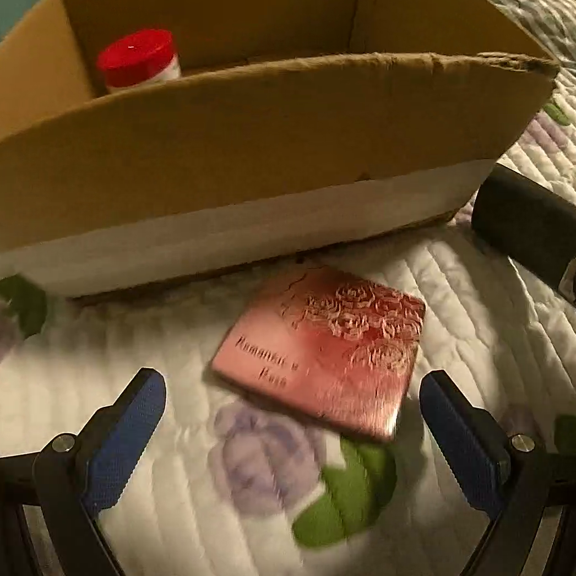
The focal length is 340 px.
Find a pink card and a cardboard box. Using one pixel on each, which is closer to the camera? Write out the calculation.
Pink card: at (324, 341), depth ~ 12.4 cm
Cardboard box: at (348, 92), depth ~ 7.2 cm
Comparison: 7.2 < 12.4
Answer: cardboard box
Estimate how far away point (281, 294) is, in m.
0.138
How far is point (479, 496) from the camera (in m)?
0.062
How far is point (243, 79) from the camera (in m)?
0.062
